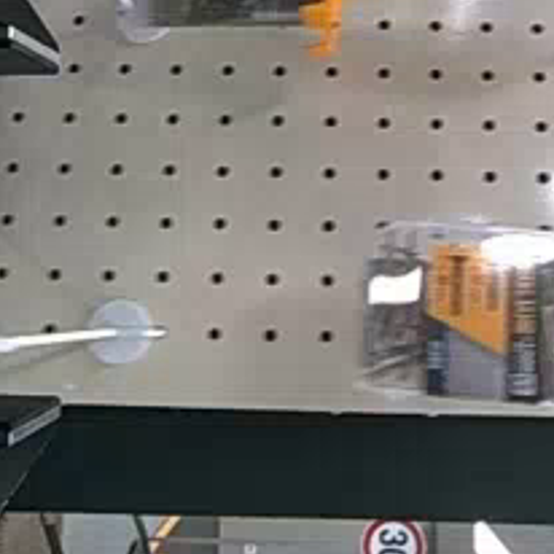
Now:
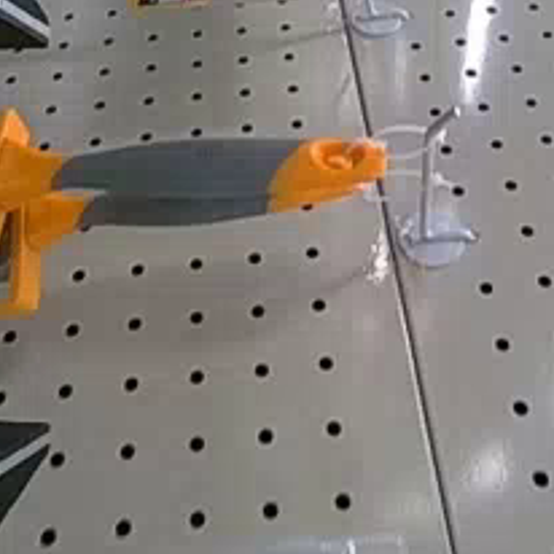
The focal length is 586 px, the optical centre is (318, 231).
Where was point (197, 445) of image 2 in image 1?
[435, 176]
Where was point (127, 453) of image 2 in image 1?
[380, 175]
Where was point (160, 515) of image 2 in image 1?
[409, 222]
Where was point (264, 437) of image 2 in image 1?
[486, 178]
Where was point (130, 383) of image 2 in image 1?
[380, 123]
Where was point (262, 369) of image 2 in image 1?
[488, 124]
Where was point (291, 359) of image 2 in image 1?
[513, 119]
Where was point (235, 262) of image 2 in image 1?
[468, 31]
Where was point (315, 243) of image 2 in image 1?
[542, 21]
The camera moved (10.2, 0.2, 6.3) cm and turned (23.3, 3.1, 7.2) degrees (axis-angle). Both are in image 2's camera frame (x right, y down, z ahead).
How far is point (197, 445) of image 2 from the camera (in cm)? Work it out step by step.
Match in image 1: (435, 176)
Lens distortion: small
With the camera's turn undone = (435, 176) rotated by (-23.3, -3.1, -7.2) degrees = (414, 406)
Disparity in x = 414 - 197 = 217 px
Pixels from centre = 414 - 318 = 96 px
Depth = (focal length * move right - pixels from centre * move ahead) / disparity = (586 * 10.2 - 96 * 6.3) / 217 = (5977.2 - 604.8) / 217 = 5372.4 / 217 = 24.8 cm
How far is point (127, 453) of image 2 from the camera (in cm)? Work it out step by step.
Match in image 1: (380, 175)
Lens distortion: small
With the camera's turn undone = (380, 175) rotated by (-23.3, -3.1, -7.2) degrees = (357, 413)
Disparity in x = 357 - 127 = 230 px
Pixels from centre = 357 - 318 = 39 px
Depth = (focal length * move right - pixels from centre * move ahead) / disparity = (586 * 10.2 - 39 * 6.3) / 230 = (5977.2 - 245.7) / 230 = 5731.5 / 230 = 24.9 cm
